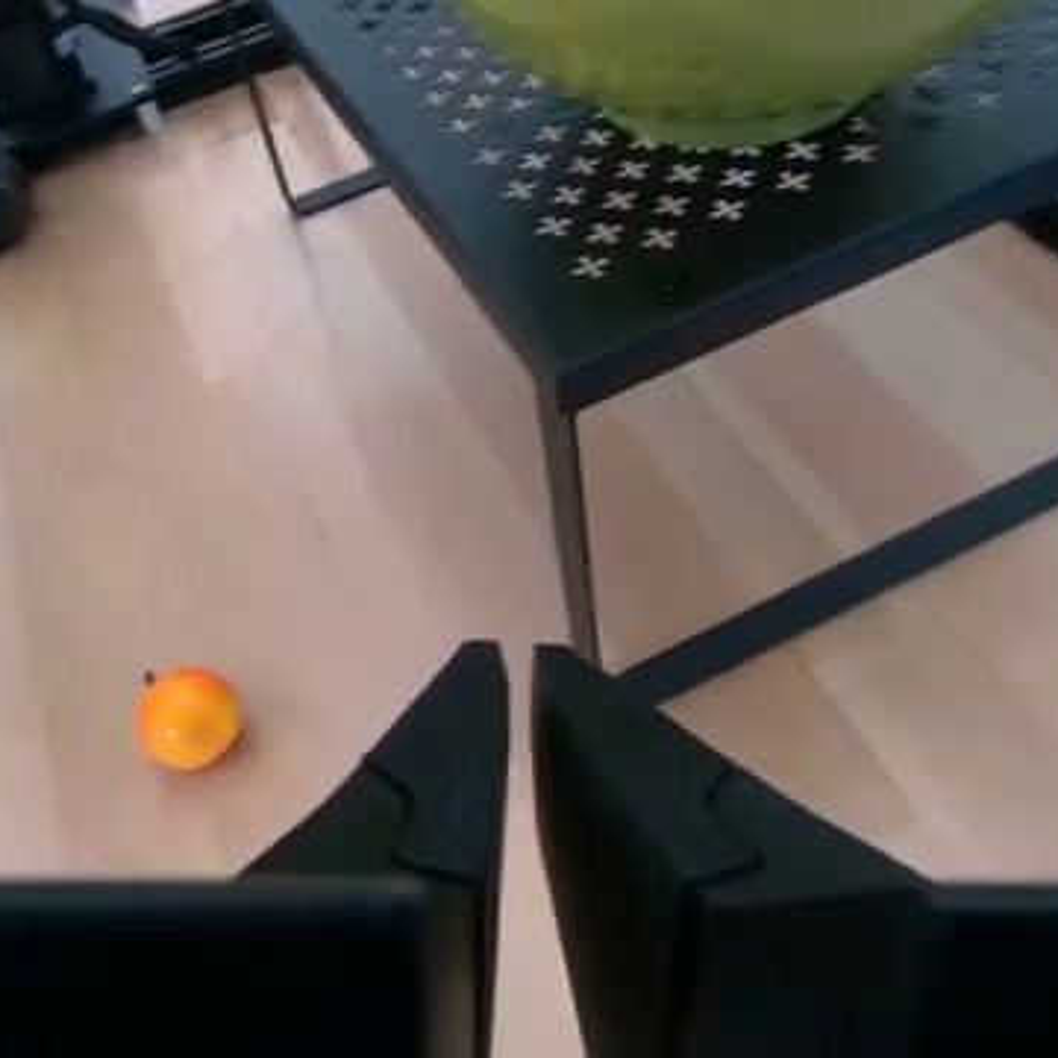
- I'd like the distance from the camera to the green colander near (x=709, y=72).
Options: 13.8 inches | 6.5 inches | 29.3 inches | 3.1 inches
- 6.5 inches
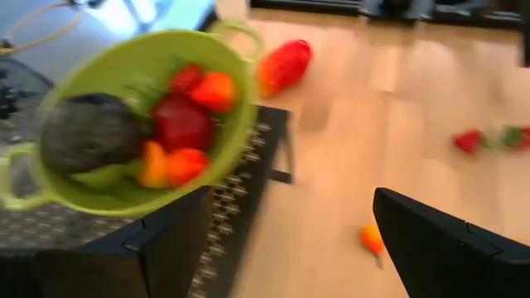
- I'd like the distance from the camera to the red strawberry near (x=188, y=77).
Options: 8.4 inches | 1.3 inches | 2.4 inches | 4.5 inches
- 8.4 inches
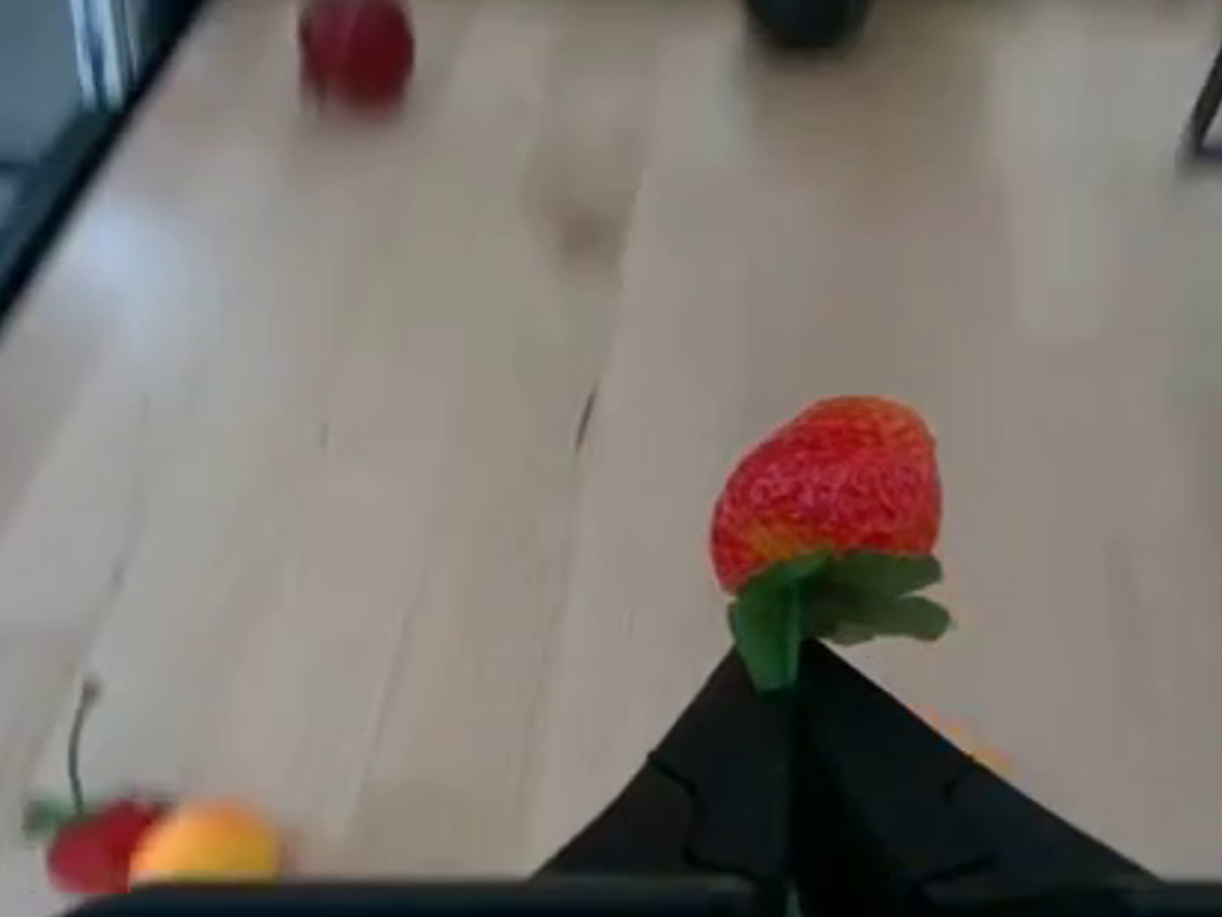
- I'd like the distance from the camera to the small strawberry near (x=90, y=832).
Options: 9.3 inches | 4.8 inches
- 9.3 inches
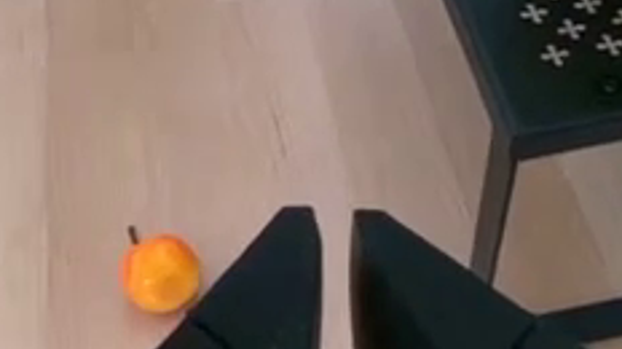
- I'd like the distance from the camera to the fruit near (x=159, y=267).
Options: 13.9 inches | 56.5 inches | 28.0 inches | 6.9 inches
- 13.9 inches
